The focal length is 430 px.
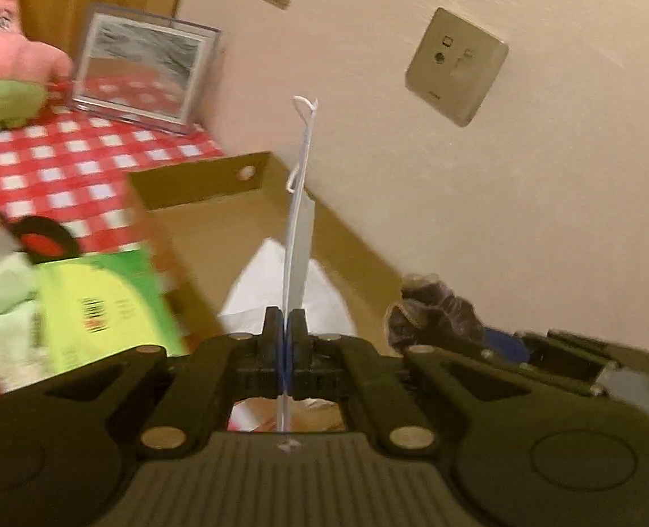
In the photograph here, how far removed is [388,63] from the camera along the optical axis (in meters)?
0.41

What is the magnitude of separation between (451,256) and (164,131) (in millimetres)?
474

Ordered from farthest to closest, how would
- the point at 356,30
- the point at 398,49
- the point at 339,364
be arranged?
the point at 356,30, the point at 398,49, the point at 339,364

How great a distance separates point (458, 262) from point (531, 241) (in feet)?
0.27

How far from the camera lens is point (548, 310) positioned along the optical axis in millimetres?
360

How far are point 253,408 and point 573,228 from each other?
0.32 metres

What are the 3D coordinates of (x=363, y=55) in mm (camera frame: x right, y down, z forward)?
(46, -230, 430)

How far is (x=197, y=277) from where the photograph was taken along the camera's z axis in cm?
44.4

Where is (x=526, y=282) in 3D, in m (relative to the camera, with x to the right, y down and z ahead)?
(0.191, 0.022, 0.371)

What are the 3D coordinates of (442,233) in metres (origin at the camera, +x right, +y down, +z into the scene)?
(0.121, -0.029, 0.424)

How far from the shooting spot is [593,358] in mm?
200

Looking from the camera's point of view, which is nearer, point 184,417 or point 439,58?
point 184,417

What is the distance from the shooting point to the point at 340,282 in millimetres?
522

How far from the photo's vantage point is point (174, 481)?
0.05m

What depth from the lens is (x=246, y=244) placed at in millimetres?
509

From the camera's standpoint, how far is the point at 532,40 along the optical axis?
30.0 cm

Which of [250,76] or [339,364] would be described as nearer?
[339,364]

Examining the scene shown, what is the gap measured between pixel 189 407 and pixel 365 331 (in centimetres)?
42.5

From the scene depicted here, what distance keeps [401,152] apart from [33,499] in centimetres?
43.7

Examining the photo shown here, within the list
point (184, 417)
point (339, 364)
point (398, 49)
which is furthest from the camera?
point (398, 49)

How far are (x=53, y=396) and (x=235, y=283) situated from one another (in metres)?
0.40

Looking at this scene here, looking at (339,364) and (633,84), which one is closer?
(339,364)

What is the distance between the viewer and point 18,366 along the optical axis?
24.8 centimetres
